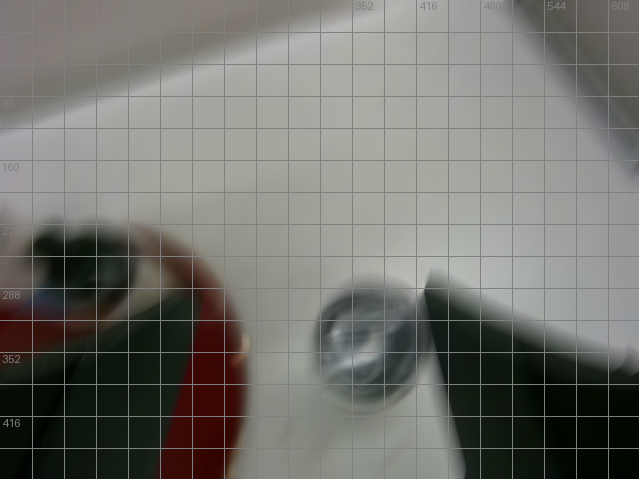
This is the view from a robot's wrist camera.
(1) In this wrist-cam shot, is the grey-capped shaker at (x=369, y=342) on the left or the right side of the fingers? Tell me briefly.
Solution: To grasp the grey-capped shaker at (x=369, y=342), the jaws have to slide right.
